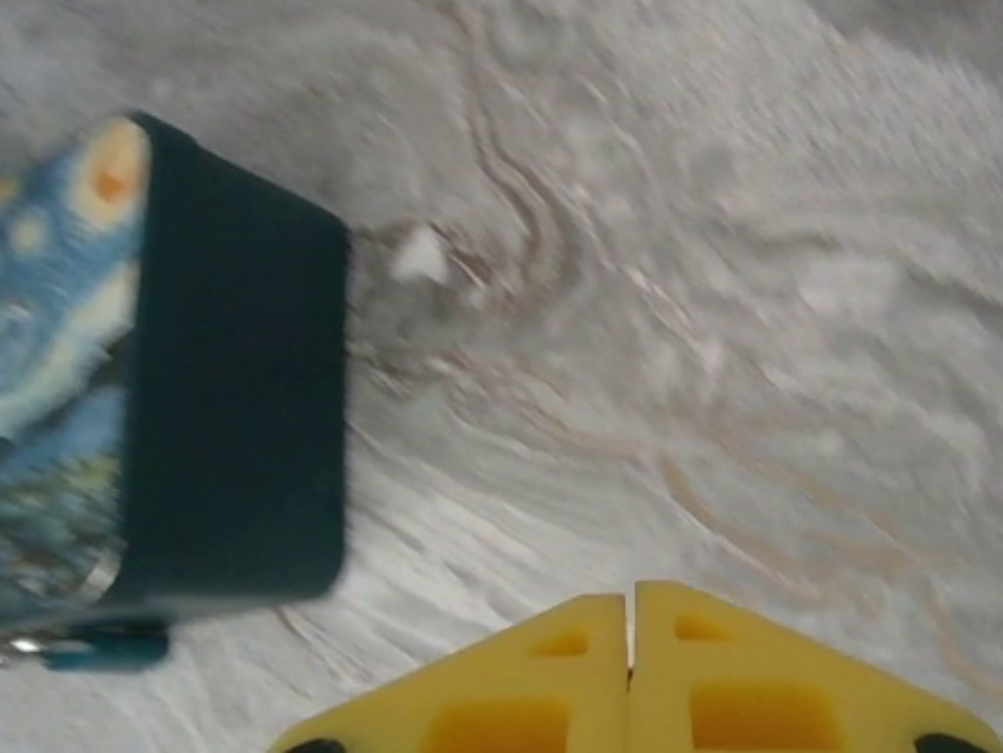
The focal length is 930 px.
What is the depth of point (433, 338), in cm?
27.3
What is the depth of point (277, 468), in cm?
24.8
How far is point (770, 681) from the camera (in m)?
0.072
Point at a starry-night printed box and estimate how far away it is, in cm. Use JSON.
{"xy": [102, 350], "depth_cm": 22.3}
